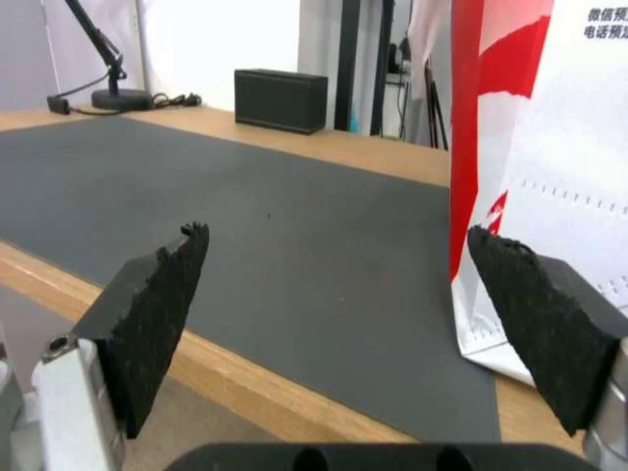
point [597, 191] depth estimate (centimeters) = 17.5
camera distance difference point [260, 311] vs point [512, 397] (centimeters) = 5.4
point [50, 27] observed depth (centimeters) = 108.3
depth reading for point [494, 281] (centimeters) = 11.3
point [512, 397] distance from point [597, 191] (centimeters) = 11.3
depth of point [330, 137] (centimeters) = 74.9
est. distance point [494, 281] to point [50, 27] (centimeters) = 147.7
